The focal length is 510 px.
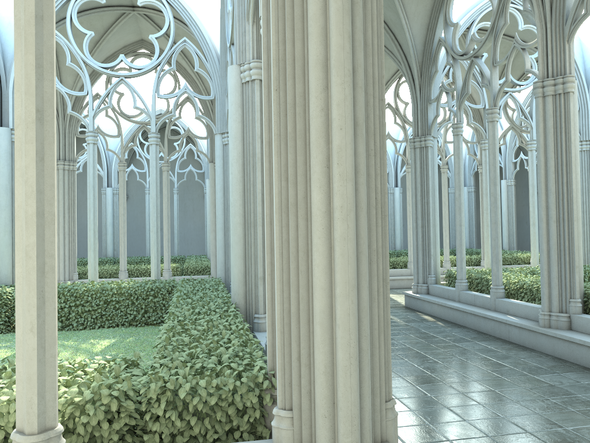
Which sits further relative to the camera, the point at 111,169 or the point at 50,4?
the point at 111,169

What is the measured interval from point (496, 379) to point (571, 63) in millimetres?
4729

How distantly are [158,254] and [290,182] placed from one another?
8.67 meters

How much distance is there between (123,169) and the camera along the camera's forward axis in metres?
15.3

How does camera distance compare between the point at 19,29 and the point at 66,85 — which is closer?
the point at 19,29

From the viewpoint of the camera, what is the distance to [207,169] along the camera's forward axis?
929 inches

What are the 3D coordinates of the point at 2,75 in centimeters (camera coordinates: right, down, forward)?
(-607, -303, 1059)

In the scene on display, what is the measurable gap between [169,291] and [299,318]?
24.8 feet

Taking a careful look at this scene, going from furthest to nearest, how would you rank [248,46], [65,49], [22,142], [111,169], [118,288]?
1. [111,169]
2. [65,49]
3. [118,288]
4. [248,46]
5. [22,142]

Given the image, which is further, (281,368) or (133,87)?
(133,87)

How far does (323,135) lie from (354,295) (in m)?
0.90

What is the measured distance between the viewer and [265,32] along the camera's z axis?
344 centimetres

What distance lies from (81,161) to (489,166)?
19.2 meters

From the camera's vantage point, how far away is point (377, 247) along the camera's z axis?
305cm

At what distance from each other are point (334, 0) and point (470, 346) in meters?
6.60

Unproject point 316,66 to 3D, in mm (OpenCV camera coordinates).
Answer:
(122, -872, 2880)

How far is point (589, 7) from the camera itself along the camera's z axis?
282 inches

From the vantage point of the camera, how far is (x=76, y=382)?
3.40 metres

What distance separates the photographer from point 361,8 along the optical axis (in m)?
2.95

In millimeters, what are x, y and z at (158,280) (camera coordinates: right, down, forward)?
(-2943, 1263, 11037)

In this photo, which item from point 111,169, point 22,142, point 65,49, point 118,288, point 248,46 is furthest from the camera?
point 111,169

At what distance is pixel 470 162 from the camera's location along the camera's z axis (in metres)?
26.0

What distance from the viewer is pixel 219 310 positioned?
20.1 ft
